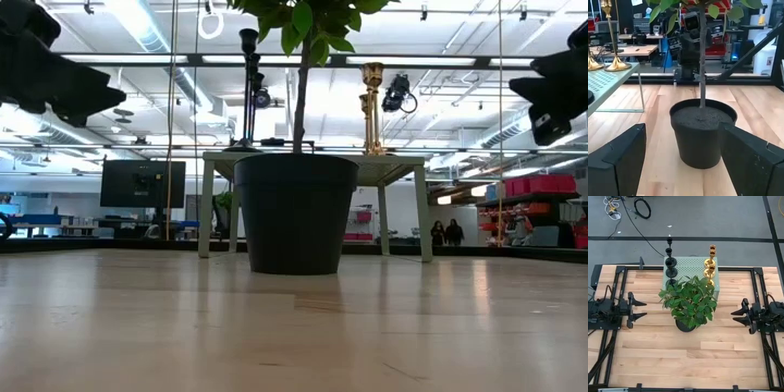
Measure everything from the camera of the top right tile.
What's the along-axis gap between the gripper tips and the gold bases near (x=589, y=64)?
Around 0.337 meters to go.
How far is the gold bases near (x=589, y=64) laterally from where the fingertips are?
It's 0.201 meters left.
